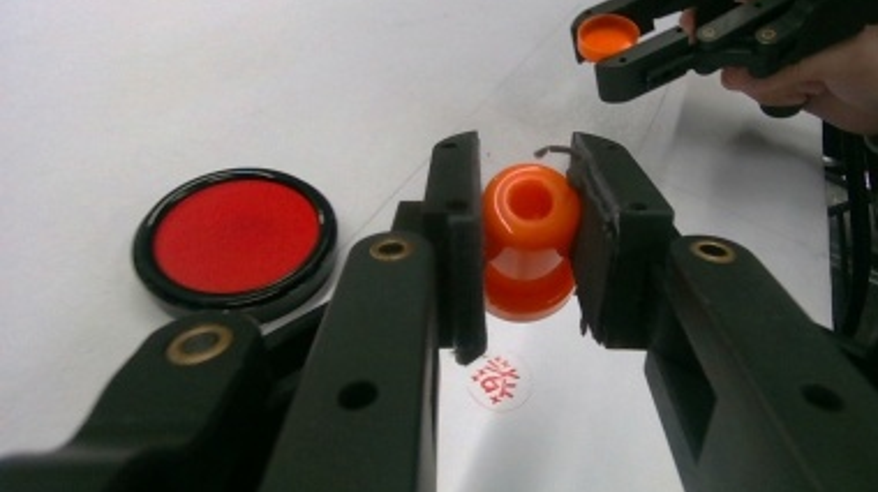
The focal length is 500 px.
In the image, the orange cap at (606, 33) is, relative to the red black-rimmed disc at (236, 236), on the right.
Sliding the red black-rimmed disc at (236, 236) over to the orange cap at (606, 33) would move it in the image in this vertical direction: up.
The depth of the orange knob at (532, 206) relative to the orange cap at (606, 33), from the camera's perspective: closer.
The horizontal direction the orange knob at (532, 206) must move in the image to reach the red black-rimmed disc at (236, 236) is left.
